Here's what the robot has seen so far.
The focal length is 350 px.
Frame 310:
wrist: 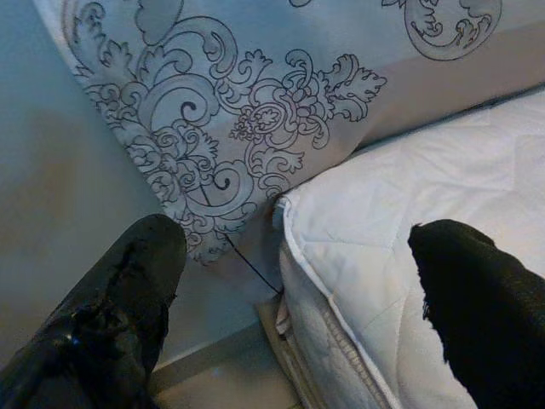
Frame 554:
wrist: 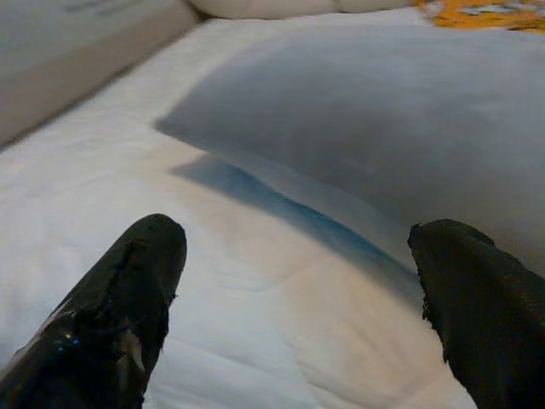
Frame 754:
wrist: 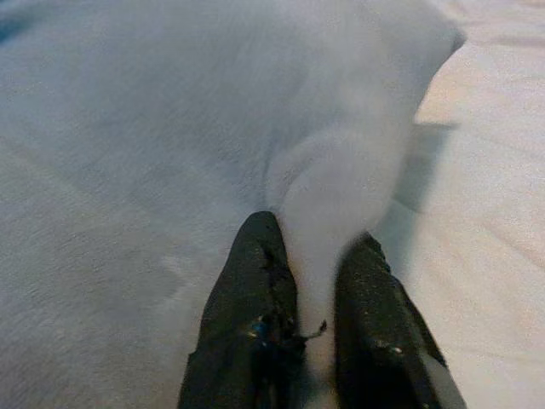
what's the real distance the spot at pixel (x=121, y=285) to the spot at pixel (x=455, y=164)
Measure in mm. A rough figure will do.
~268 mm
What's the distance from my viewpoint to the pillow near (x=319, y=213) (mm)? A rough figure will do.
It's about 78 mm away.
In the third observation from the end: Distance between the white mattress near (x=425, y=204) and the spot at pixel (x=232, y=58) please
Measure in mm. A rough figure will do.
Around 231 mm.
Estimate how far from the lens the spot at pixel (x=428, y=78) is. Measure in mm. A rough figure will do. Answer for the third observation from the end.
I'd estimate 360 mm.
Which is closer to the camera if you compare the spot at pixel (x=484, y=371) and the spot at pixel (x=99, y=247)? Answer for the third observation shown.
The spot at pixel (x=99, y=247) is nearer the lens.
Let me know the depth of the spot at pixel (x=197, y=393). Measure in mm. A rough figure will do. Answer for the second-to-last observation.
240 mm, roughly.
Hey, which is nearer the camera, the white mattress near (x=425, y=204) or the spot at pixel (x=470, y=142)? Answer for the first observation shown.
Closer: the white mattress near (x=425, y=204)
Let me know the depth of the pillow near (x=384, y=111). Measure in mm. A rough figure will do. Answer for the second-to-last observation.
I'd estimate 204 mm.
